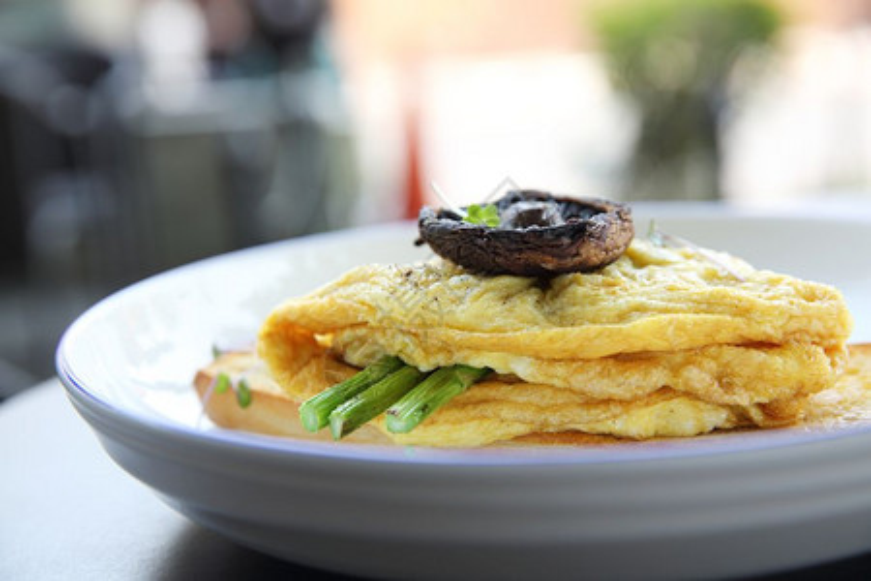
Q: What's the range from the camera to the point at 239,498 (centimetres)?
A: 36.3 cm
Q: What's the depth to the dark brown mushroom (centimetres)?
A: 44.7 cm
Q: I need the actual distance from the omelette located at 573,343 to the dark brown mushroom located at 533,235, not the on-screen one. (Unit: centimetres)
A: 3.7 cm
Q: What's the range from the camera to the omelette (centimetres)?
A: 42.8 cm
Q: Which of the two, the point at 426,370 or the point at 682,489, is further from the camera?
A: the point at 426,370
